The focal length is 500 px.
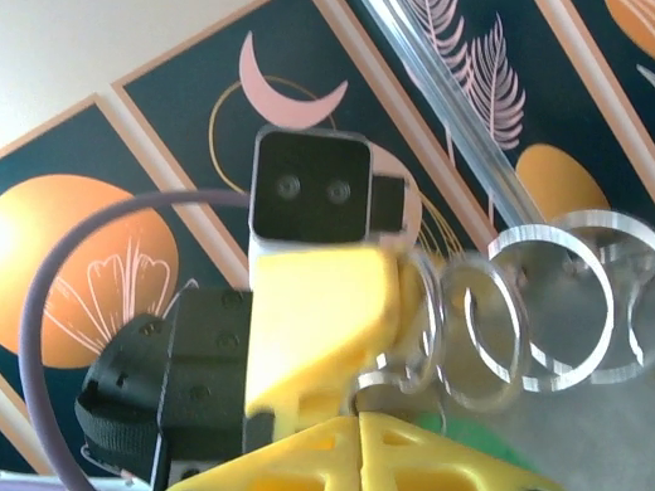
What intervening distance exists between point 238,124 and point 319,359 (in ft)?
2.259

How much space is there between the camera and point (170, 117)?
715mm

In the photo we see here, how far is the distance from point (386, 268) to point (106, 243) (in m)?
0.684

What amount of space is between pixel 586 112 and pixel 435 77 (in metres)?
0.255

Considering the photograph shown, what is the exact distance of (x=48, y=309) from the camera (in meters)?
0.678

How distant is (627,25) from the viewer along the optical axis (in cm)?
47.4

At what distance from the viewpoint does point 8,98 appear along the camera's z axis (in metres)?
0.671

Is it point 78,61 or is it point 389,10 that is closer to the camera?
point 78,61

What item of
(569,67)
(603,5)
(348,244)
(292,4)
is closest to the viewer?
(348,244)

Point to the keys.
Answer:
[472, 433]

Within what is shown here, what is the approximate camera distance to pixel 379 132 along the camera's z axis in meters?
0.777

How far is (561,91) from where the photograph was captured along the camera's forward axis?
1.960 ft

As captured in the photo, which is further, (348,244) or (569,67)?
(569,67)

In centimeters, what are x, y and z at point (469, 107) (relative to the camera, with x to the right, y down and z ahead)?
(22.2, -21.6, 77.3)

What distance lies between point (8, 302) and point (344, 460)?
73.2 centimetres

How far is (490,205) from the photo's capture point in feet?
2.652

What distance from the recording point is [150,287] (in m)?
0.705

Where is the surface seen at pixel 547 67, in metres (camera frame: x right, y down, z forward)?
(0.267, -0.216, 0.594)
